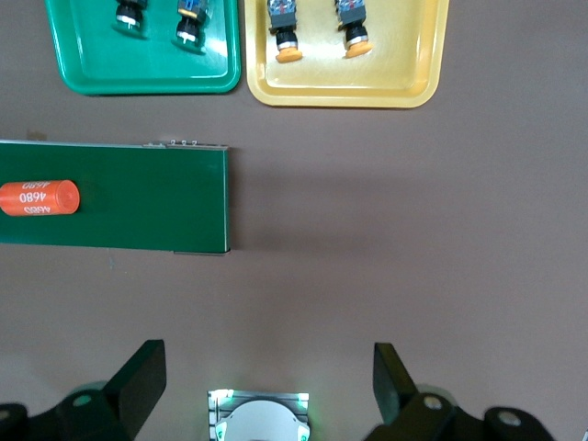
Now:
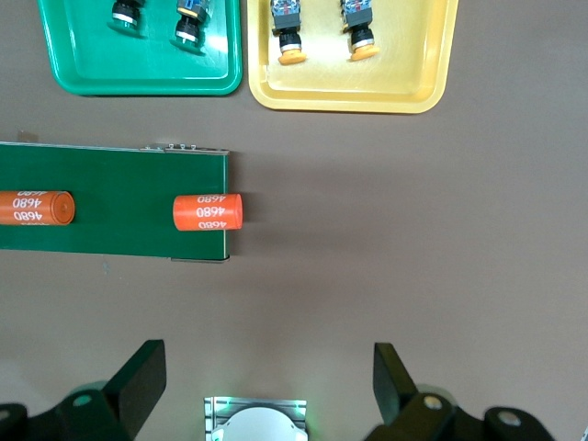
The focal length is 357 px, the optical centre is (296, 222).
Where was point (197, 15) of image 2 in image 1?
[196, 15]
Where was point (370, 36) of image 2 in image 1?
[364, 33]
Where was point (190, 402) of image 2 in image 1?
[194, 396]
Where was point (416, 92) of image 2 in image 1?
[411, 87]
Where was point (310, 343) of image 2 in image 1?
[311, 336]
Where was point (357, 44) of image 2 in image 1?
[352, 41]
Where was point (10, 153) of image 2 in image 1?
[20, 151]
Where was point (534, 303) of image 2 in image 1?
[533, 296]
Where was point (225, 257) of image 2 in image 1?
[226, 250]
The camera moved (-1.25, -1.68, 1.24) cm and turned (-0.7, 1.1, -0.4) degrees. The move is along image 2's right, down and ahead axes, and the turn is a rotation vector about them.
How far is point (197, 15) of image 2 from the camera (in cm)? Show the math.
Match in image 1: (196, 15)
Lens distortion: small
With the camera's turn undone = (196, 15) rotated by (0.7, -1.1, 0.4) degrees = (189, 7)
Disparity in x = 189 - 197 = -8 px, too small to triangulate
Depth ≈ 44.1 cm
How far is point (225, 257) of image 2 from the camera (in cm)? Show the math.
Match in image 1: (226, 250)
Lens distortion: small
With the camera's turn undone = (226, 250) rotated by (0.7, -1.1, 0.4) degrees = (219, 245)
Disparity in y = 245 - 257 = -12 px
Pixels from centre = 245 - 222 = 23 px
Depth = (focal length × move down - pixels from centre × move ahead) / disparity = (357 × (-1.68) - 23 × 1.24) / (-12) = (-599.76 - 28.52) / (-12) = -628.28 / (-12) = 52.4 cm
